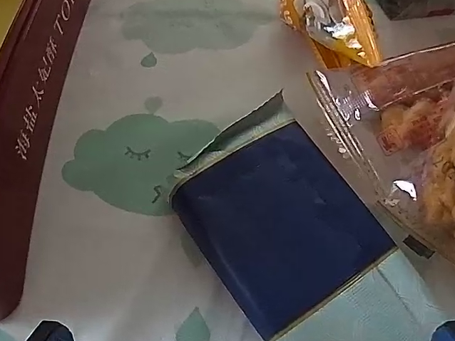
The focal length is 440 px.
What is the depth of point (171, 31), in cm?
19.5
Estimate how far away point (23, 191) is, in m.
0.15
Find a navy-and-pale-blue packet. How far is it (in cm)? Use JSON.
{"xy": [345, 312], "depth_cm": 13.3}
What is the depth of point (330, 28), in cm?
16.3
